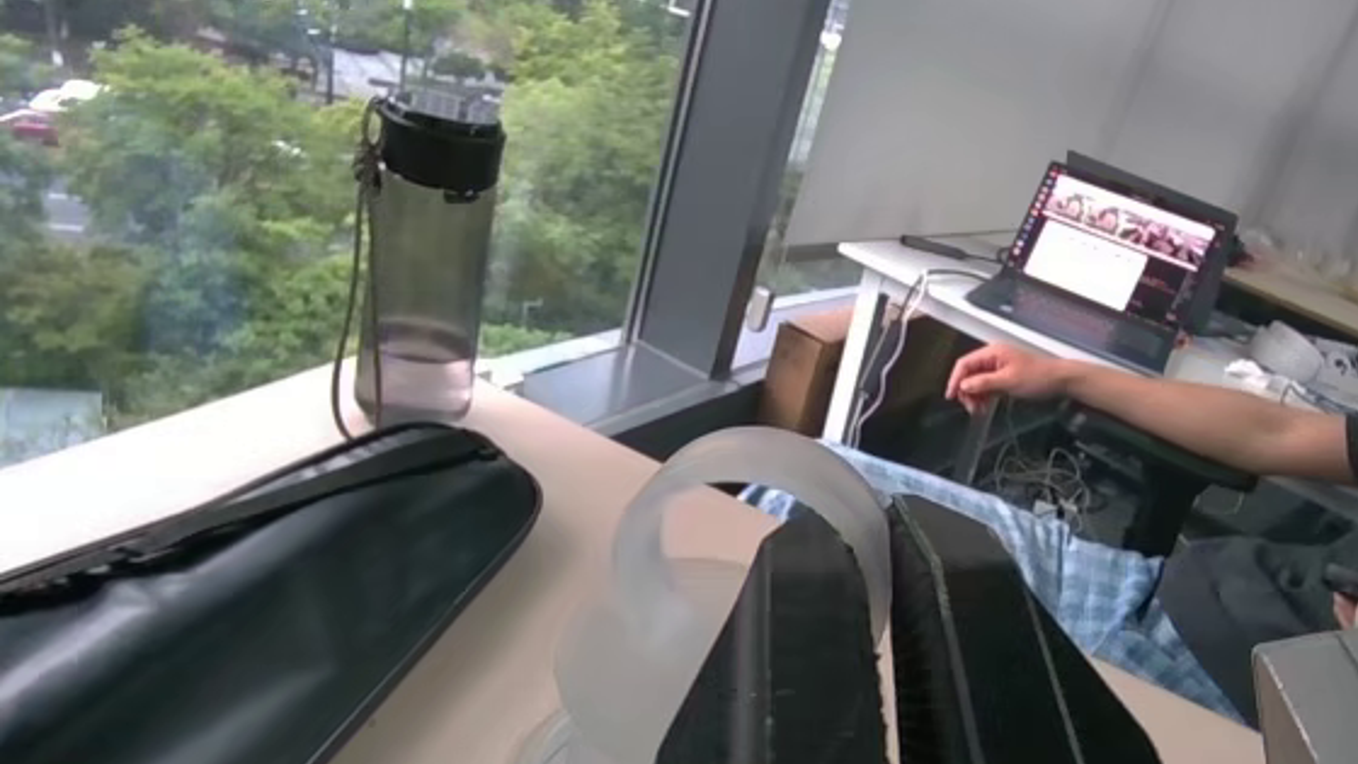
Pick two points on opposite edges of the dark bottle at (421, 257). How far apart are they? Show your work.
Actual size ≈ 6.4 cm
Edge pixels: (357, 249), (485, 266)
Size in pixels = √((485 - 357)² + (266 - 249)²) = 129 px
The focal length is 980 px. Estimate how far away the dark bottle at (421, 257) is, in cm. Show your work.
Distance = focal length × actual size / size in pixels = 980 × 6.4 / 129 = 48.6 cm
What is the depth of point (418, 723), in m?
0.368
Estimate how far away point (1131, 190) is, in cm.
124.9
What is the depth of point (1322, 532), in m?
1.013
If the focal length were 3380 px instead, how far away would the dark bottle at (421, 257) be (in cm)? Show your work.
Distance = focal length × actual size / size in pixels = 3380 × 6.4 / 129 = 167.7 cm
